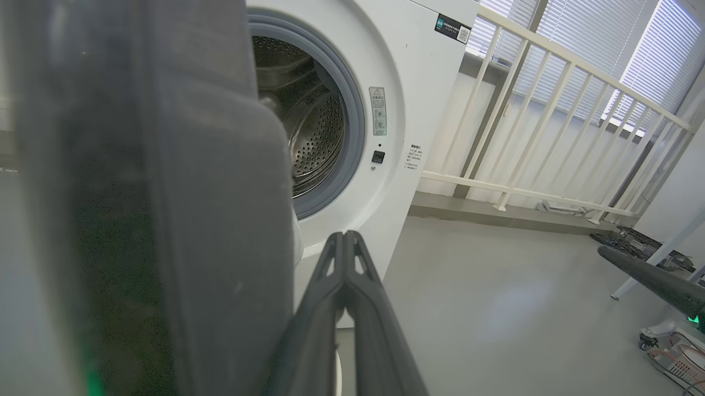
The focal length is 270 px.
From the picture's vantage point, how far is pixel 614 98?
4.427 ft

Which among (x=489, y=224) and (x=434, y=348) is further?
(x=489, y=224)

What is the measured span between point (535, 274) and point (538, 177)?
0.579 meters

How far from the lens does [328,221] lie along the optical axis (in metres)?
0.529

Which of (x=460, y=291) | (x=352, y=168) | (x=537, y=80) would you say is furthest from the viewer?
(x=537, y=80)

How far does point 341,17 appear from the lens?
385 millimetres

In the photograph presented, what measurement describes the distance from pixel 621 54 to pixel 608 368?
1585 mm

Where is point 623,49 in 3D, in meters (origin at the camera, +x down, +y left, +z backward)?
(-0.761, -1.462, -1.386)

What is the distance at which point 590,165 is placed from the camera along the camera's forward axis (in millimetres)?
1527

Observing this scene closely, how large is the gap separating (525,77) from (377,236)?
1199 millimetres

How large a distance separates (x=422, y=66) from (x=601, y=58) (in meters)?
1.634

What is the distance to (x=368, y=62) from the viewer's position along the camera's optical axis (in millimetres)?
422

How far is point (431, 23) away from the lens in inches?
16.38

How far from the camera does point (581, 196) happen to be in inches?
63.32

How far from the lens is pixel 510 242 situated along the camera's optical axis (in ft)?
4.505

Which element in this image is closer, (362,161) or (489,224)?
(362,161)

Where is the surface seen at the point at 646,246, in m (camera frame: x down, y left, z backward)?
(0.340, -1.796, -1.581)

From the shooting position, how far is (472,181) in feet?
4.806

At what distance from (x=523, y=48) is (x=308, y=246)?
1228mm

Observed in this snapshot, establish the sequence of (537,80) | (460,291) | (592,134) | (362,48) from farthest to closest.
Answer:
(592,134) → (537,80) → (460,291) → (362,48)

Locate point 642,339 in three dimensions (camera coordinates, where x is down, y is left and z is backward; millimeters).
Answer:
(505, -992, -870)

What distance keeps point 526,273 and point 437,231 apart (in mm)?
398

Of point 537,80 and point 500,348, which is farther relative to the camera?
point 537,80
